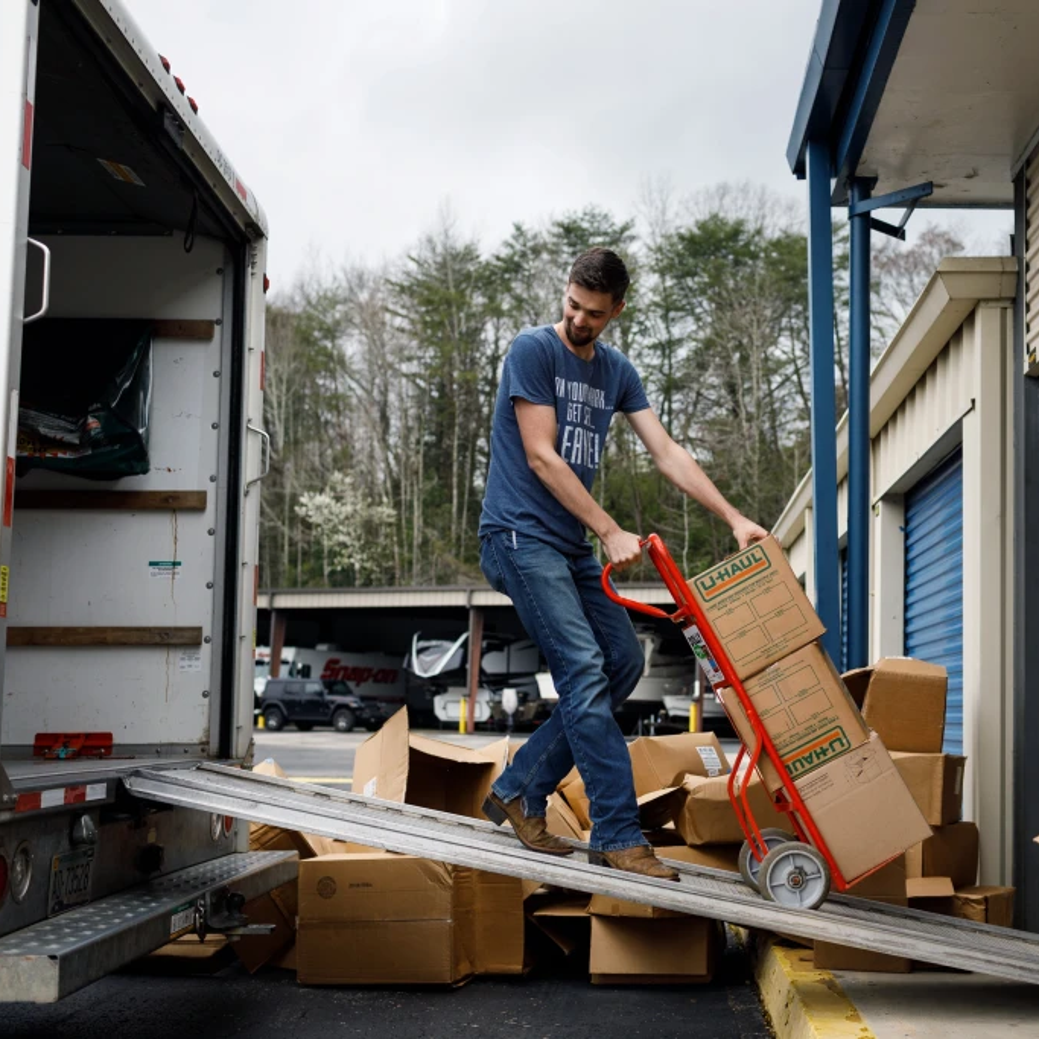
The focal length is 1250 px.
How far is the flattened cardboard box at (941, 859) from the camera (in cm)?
485.5
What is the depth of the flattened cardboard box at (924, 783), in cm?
474.2
